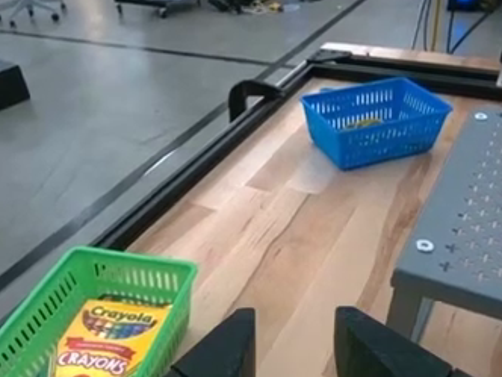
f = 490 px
Should the camera pan right to bring the green basket @ (74, 333) to the centre of the shot?
[A] no
[B] yes
=> A
Which of the image's two halves, right or left, should you print if you want the part of the yellow crayon box @ (100, 355) in the print?
[A] left
[B] right
=> A
